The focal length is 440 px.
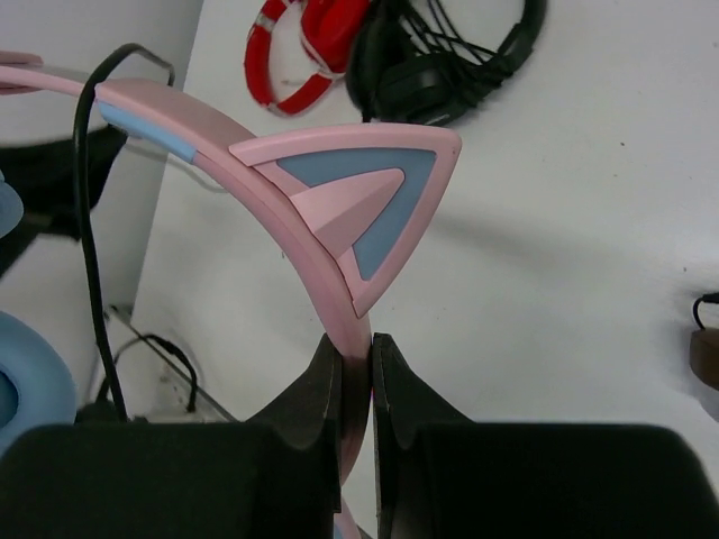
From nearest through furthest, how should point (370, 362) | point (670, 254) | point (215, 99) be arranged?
point (370, 362), point (670, 254), point (215, 99)

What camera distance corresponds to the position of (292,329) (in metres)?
0.53

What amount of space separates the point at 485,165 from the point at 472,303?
12.6cm

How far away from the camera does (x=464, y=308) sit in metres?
0.41

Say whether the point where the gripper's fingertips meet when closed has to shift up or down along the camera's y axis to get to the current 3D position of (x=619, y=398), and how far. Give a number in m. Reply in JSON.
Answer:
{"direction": "down", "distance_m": 0.071}

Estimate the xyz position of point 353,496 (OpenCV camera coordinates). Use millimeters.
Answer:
(-15, 236, 468)

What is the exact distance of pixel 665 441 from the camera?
0.109ft

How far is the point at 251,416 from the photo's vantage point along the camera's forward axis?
0.56m

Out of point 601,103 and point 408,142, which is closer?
point 408,142

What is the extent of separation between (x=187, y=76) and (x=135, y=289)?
0.41m

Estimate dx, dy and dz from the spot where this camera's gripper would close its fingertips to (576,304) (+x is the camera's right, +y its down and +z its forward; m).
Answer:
(0.169, 0.002, 0.201)

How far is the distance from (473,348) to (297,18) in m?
0.46

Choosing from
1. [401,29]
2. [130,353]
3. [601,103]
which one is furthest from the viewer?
[130,353]

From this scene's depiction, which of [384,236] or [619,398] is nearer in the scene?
[384,236]

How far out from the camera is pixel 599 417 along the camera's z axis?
13.22 inches

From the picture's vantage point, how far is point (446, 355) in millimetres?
413

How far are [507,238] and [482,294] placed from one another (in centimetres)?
5.4

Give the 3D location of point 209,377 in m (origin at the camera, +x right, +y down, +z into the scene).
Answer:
(-0.224, 0.146, 0.624)

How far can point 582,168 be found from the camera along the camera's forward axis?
352mm

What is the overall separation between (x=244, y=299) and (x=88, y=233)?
0.22m

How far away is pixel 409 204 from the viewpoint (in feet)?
0.36

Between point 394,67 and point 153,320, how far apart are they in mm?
565

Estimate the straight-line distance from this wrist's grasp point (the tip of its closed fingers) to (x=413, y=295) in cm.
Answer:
29.2

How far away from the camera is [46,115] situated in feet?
2.18

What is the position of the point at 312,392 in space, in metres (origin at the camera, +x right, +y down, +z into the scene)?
(-0.011, 0.024, 0.092)

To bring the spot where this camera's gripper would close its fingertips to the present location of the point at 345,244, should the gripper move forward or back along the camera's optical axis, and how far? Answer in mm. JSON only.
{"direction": "back", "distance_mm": 37}
